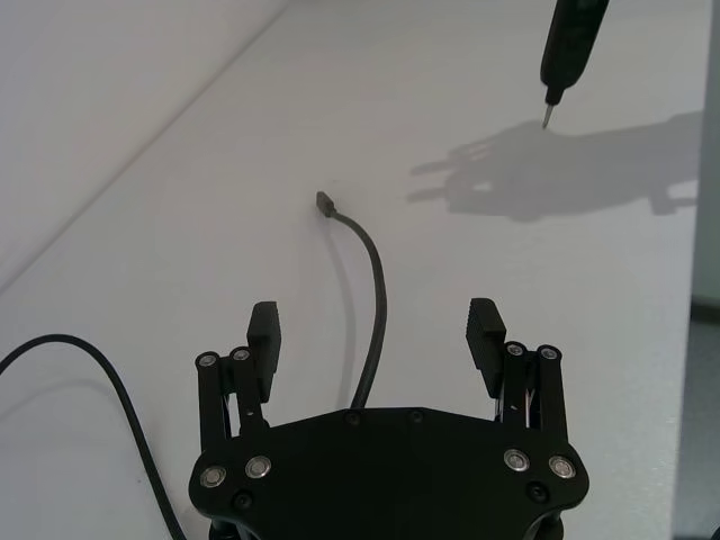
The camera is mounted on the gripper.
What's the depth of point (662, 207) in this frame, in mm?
301 mm
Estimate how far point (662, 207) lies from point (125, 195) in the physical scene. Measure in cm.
50.0 cm
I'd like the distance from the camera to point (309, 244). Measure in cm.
37.5 cm
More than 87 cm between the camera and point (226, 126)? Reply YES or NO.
NO
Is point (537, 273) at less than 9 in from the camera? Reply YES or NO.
NO
